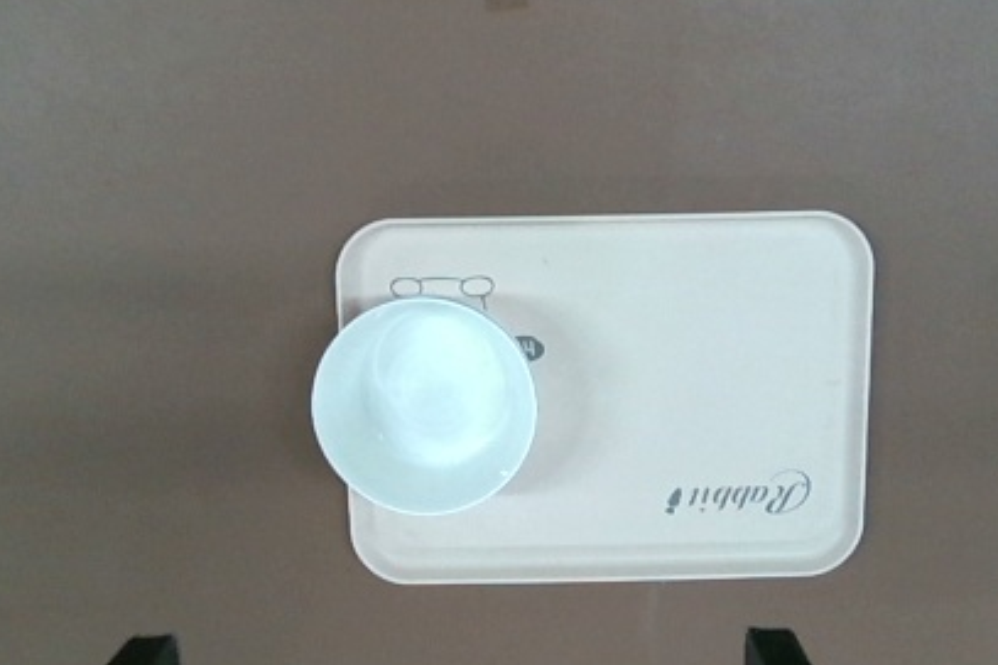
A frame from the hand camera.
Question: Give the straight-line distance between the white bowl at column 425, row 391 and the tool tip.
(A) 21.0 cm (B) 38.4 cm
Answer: (B)

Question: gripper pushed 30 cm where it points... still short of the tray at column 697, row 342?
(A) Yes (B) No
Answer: (A)

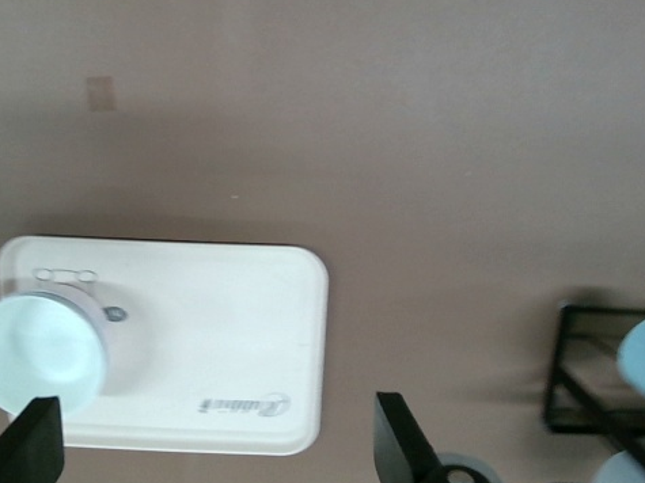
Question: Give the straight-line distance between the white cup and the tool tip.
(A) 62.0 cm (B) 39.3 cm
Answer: (B)

